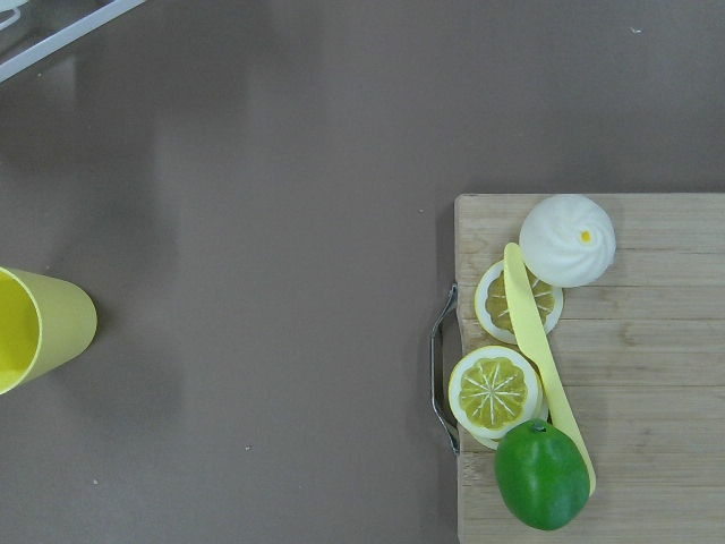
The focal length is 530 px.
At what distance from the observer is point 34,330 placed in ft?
1.20

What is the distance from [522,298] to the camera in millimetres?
341

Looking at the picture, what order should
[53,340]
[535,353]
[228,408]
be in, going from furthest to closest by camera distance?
[228,408], [535,353], [53,340]

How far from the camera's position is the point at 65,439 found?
1.198ft

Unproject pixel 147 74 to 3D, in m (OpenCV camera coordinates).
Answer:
(-0.152, -0.142, 0.372)

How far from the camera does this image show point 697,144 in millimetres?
371

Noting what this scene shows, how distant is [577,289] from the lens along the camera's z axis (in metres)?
0.35

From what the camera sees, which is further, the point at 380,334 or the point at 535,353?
the point at 380,334

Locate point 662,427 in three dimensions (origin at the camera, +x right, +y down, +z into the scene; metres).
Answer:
(0.199, 0.102, 0.350)

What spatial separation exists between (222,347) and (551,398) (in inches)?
8.77

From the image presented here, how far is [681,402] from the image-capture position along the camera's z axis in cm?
35.1

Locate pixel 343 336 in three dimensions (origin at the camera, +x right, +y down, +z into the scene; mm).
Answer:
(-13, 42, 367)

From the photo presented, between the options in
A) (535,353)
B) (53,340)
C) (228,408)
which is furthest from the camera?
(228,408)

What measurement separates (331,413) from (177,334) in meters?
0.12

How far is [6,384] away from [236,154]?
204mm

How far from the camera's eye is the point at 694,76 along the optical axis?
0.37 meters

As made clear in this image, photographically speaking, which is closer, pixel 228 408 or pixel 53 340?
pixel 53 340

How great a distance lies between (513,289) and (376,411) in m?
0.12

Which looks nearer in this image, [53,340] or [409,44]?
[53,340]

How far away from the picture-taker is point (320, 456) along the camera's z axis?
1.198 feet

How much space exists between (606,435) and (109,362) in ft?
1.12

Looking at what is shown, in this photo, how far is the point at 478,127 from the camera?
0.37 metres

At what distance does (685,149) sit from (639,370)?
0.523 feet
